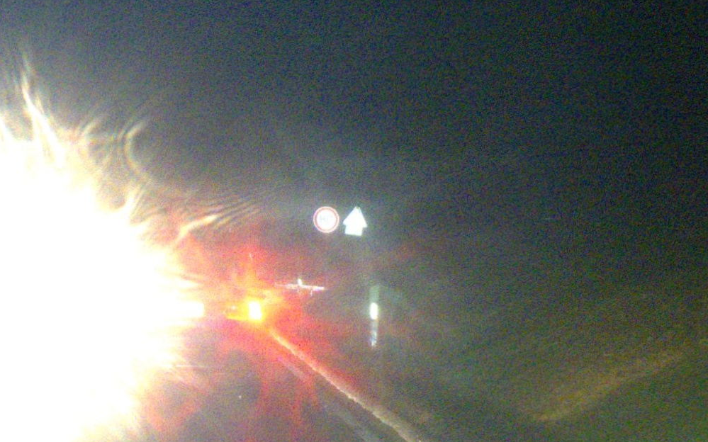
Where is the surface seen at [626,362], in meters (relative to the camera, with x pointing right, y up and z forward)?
(2.48, -1.28, 22.26)

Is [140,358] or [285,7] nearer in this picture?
[140,358]

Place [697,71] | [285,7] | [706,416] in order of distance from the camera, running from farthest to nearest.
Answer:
[285,7], [697,71], [706,416]

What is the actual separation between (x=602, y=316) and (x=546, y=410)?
16.7 ft

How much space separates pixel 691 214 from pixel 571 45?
739 cm

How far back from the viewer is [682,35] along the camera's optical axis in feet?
121

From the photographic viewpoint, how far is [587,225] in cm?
4039

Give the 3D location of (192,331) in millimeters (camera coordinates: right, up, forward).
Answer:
(-1495, -1016, 22461)

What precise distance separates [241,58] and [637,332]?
32.8 metres

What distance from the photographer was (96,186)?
22433 millimetres

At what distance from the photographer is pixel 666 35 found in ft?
121

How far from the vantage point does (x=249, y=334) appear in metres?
22.6

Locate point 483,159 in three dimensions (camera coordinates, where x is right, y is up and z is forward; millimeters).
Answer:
(3012, 1437, 56688)

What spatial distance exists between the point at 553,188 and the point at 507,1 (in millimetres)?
4335

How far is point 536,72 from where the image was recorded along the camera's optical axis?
46.5 m

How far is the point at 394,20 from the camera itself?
51547 millimetres

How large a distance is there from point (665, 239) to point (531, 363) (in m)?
6.76

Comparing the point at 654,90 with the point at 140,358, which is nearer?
the point at 140,358

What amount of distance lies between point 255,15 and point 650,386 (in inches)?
1477

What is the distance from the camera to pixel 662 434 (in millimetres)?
18078

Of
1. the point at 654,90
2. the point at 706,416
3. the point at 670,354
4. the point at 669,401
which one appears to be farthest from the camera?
the point at 654,90

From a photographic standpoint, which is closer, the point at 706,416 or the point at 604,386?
the point at 706,416

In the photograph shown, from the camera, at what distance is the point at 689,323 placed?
2373cm
